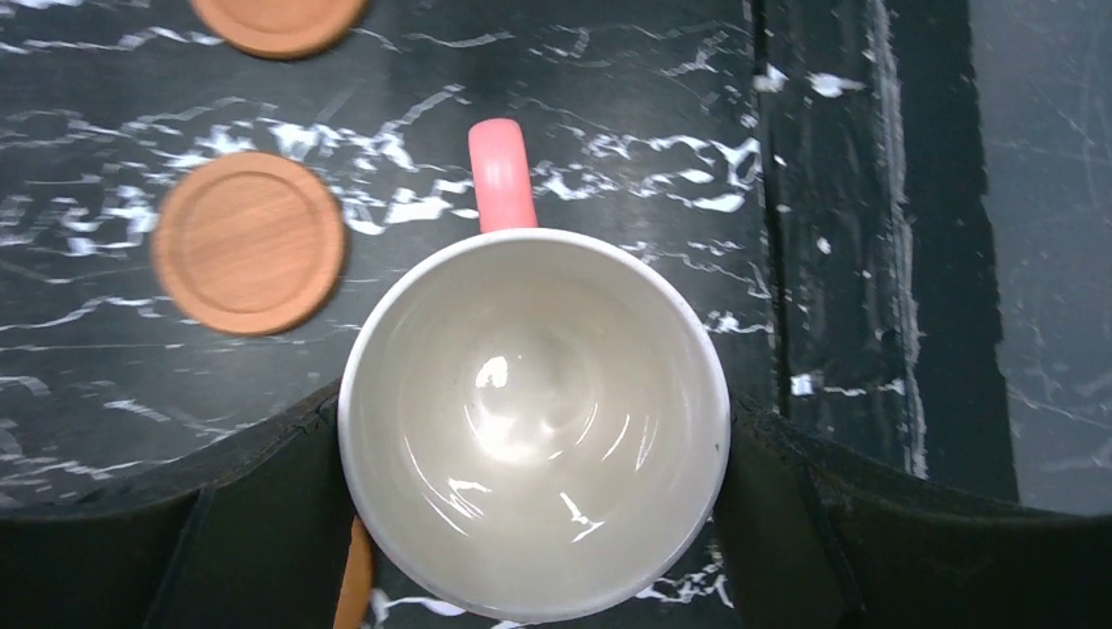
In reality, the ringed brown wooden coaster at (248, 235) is 3.5 inches wide.
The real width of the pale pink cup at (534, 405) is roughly 3.1 inches.
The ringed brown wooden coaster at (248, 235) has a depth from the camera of 10.7 inches.
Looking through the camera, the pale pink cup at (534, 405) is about 5.8 inches away.
